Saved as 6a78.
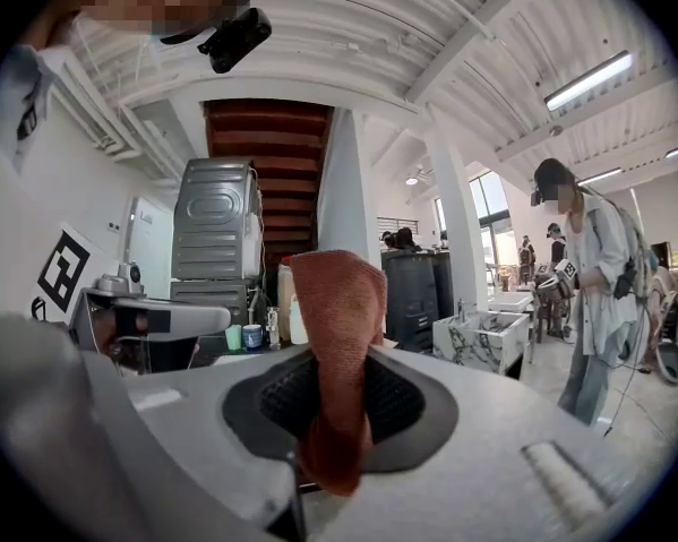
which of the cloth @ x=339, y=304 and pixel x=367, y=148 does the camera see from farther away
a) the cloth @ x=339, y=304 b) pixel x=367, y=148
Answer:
b) pixel x=367, y=148
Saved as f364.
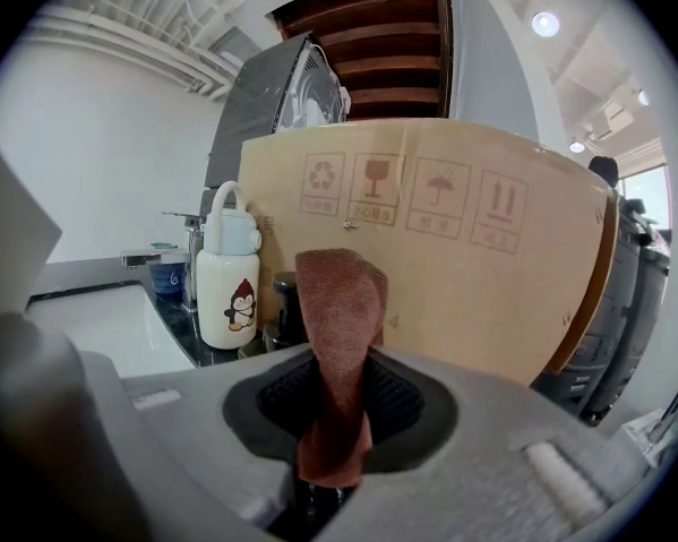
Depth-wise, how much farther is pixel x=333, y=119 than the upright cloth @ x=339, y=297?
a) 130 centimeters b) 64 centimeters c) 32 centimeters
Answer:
b) 64 centimeters
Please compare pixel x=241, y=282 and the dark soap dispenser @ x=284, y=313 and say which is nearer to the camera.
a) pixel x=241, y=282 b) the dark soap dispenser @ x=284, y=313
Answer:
b) the dark soap dispenser @ x=284, y=313
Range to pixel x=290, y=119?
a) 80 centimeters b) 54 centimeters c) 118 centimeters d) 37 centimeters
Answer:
b) 54 centimeters
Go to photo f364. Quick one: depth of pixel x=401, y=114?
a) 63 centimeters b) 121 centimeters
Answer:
b) 121 centimeters
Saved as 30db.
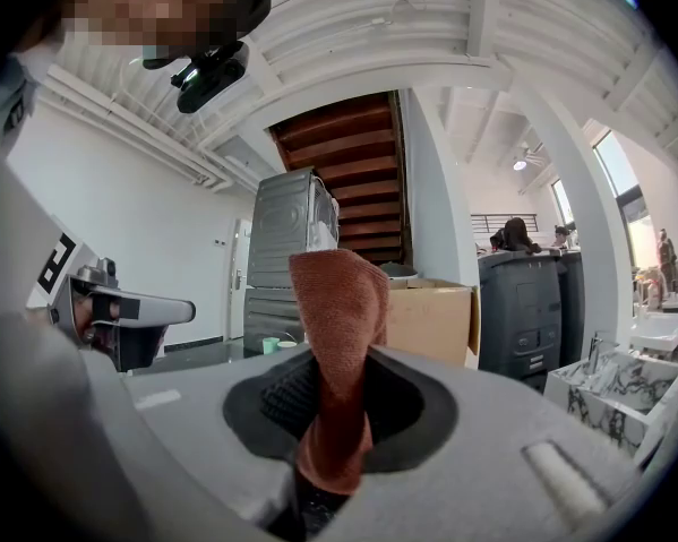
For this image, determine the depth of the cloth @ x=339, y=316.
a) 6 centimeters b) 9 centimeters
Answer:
b) 9 centimeters
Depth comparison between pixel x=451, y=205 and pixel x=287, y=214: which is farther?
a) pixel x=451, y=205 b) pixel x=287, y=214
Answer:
b) pixel x=287, y=214
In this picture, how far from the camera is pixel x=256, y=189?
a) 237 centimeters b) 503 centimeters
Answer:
a) 237 centimeters
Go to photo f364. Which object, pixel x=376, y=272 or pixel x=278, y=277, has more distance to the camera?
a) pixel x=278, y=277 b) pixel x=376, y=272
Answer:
a) pixel x=278, y=277
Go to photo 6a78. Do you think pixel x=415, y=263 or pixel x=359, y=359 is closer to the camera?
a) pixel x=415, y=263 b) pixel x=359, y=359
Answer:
b) pixel x=359, y=359
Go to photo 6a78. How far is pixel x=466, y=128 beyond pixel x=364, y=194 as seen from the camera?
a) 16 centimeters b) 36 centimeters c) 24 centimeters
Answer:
b) 36 centimeters
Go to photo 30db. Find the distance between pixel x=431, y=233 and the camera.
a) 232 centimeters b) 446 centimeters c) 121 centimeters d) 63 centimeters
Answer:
c) 121 centimeters
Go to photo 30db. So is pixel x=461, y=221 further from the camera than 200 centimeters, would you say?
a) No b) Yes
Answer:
a) No
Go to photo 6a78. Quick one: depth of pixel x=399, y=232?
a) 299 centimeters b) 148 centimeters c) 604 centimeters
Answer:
b) 148 centimeters
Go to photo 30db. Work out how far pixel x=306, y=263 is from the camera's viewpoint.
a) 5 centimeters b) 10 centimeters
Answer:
b) 10 centimeters
